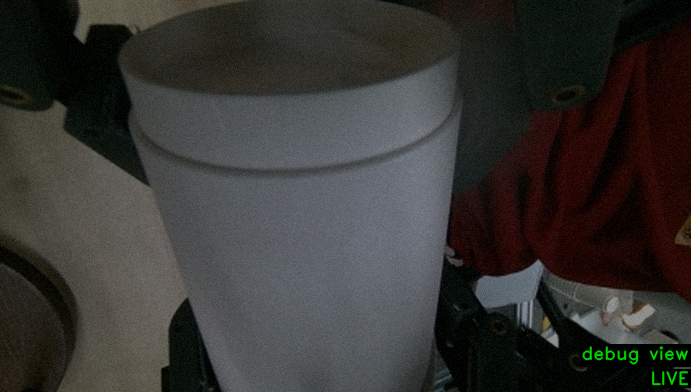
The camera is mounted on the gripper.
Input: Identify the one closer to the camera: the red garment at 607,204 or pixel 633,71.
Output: Pixel 633,71.
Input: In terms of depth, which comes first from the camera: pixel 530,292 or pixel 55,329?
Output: Pixel 55,329.
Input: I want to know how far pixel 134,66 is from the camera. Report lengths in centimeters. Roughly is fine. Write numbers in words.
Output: Six centimetres.
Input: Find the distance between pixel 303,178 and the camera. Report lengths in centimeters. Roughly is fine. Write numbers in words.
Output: Five centimetres.
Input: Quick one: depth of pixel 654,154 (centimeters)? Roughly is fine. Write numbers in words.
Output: Twenty-four centimetres.
